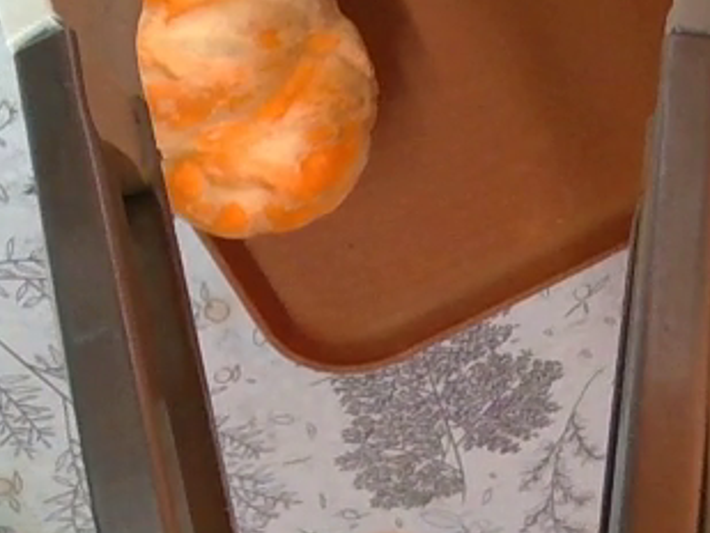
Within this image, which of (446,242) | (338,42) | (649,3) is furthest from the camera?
(446,242)

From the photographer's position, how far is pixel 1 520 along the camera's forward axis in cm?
31.1

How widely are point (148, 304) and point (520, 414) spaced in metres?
0.27

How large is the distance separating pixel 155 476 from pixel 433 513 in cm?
29.5

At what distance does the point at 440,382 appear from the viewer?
12.82 inches

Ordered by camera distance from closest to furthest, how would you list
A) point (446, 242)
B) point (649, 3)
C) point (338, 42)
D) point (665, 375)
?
point (665, 375)
point (338, 42)
point (649, 3)
point (446, 242)

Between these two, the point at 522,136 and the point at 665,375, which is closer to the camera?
the point at 665,375

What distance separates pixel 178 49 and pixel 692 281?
5.49 inches

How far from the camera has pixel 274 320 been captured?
28.5 centimetres

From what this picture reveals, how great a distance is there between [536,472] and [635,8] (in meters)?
0.19

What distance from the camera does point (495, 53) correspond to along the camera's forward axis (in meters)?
0.26

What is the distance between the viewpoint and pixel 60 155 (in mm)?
90

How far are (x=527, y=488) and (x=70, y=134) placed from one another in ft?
1.02

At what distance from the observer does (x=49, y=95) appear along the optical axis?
3.58 inches

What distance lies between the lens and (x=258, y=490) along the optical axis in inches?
13.07

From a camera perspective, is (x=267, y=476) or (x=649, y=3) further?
(x=267, y=476)

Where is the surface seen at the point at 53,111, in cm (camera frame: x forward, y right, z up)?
(9.1, -3.0, 1.5)

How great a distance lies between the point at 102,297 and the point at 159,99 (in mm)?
121

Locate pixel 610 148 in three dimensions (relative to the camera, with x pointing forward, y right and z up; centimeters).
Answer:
(28.4, 8.2, 3.8)

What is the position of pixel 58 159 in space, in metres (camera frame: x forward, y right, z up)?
(0.090, -0.029, 0.011)

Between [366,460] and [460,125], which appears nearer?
[460,125]

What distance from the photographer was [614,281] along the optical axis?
319 mm

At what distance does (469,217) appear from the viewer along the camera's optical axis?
28.5cm
